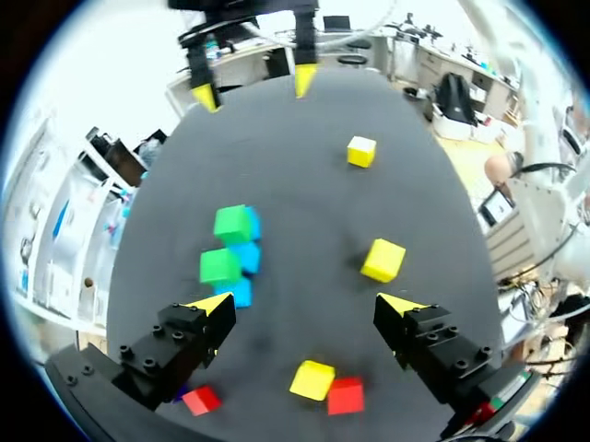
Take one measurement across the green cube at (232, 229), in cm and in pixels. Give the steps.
Real span ≈ 3.7 cm
Endpoints: (229, 207), (234, 243)
Span in pixels = √((234 − 229)² + (243 − 207)²) = 36 px
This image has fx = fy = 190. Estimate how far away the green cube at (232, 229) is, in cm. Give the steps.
Depth = focal length × real span ÷ span in pixels = 190 × 3.7 ÷ 36 = 19.5 cm
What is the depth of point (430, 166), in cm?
25.0
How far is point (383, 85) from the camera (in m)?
0.40
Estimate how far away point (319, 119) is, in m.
0.34
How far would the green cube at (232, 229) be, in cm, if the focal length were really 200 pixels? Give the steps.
Depth = focal length × real span ÷ span in pixels = 200 × 3.7 ÷ 36 = 20.6 cm
